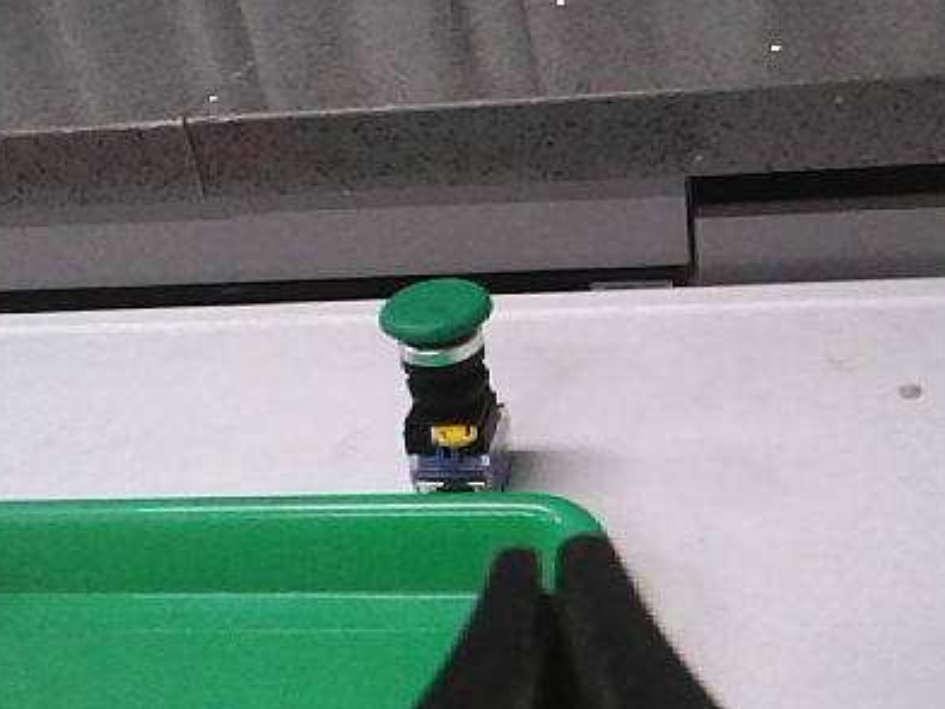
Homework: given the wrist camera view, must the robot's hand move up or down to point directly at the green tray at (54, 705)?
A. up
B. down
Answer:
B
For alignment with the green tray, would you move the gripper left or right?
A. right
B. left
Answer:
B
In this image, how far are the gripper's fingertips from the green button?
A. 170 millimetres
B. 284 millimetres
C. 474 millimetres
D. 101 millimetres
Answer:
B
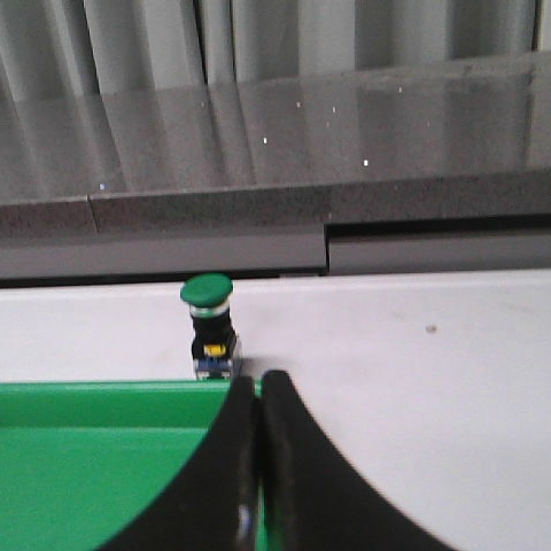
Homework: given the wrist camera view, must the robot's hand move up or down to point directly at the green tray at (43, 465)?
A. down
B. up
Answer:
A
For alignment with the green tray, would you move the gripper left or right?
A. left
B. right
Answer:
A
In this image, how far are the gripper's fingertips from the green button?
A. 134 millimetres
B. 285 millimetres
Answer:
B
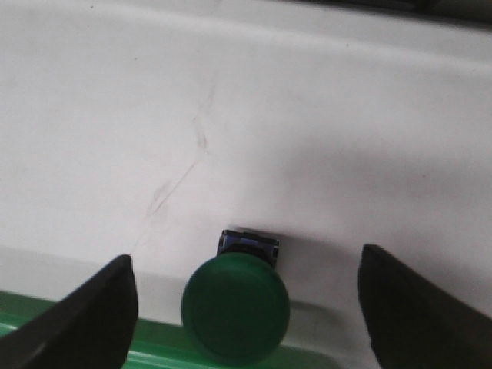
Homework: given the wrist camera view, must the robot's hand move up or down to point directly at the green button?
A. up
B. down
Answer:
B
